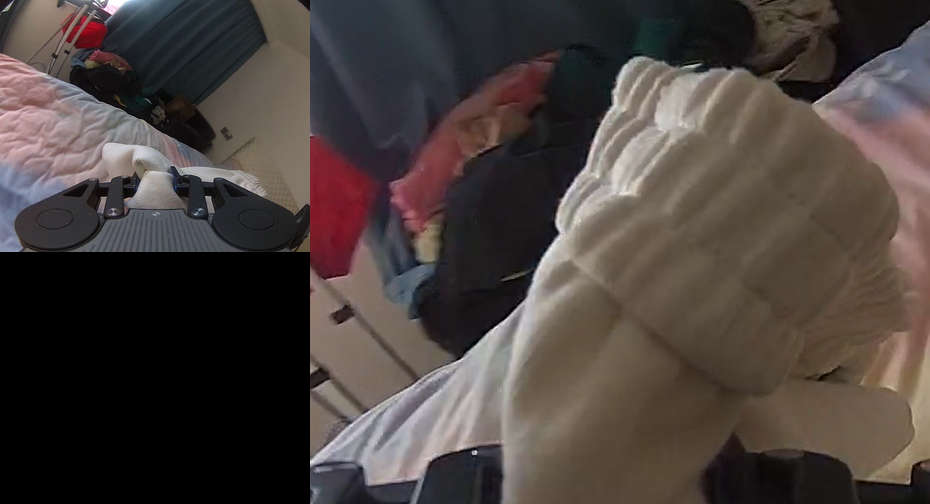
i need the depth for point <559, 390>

9.7 cm

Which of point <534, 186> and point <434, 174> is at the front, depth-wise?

Point <534, 186>

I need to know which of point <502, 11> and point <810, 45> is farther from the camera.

Point <502, 11>

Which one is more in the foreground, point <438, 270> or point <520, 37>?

Point <438, 270>

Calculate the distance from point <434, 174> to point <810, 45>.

73.1 cm

